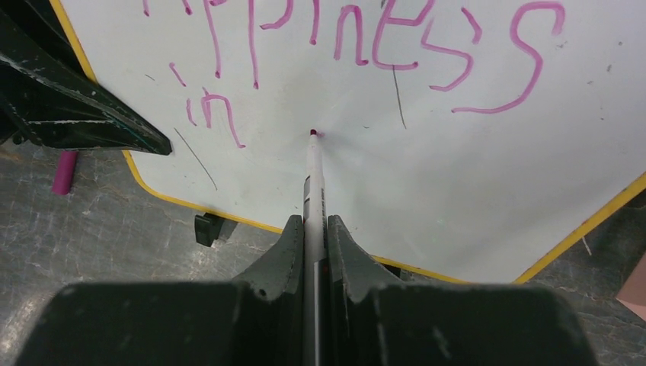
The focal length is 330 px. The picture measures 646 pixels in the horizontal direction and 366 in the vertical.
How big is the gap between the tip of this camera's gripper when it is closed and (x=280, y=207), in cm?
9.3

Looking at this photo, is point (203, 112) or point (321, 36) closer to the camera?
point (321, 36)

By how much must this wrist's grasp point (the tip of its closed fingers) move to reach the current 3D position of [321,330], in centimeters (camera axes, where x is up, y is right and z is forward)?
(-2.1, 0.1, -6.4)

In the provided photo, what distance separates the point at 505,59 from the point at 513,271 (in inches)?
6.07

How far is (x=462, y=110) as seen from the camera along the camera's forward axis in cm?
14.7

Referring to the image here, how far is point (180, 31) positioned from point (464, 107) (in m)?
0.14

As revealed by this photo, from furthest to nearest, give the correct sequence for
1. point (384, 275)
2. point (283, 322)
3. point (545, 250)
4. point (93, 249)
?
point (93, 249)
point (545, 250)
point (384, 275)
point (283, 322)

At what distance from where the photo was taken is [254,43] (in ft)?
0.50

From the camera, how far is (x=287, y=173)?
8.27 inches

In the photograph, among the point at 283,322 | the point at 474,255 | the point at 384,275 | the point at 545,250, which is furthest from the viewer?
the point at 474,255

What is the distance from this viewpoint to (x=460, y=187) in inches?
7.10

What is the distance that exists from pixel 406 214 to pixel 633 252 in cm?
20.8

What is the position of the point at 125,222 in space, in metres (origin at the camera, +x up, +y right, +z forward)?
(-0.034, -0.176, 0.292)

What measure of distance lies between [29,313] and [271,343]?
1.184 ft

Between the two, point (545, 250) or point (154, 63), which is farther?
point (545, 250)

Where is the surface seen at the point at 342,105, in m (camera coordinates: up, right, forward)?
(0.039, 0.010, 0.164)

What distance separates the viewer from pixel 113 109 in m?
0.20

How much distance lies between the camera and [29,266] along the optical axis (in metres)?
0.30

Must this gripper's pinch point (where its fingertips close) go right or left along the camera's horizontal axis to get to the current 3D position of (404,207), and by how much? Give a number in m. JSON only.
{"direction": "right", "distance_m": 0.053}

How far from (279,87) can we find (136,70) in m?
0.09

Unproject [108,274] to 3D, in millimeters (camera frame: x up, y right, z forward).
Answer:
(-80, -191, 291)

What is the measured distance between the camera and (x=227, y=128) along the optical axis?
19.6cm

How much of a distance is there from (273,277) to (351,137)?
0.11 meters

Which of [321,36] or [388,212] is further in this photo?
[388,212]

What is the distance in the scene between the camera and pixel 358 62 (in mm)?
145

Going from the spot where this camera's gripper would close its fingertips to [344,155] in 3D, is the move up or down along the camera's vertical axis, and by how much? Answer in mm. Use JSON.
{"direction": "up", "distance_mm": 33}

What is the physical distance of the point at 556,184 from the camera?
16.0cm
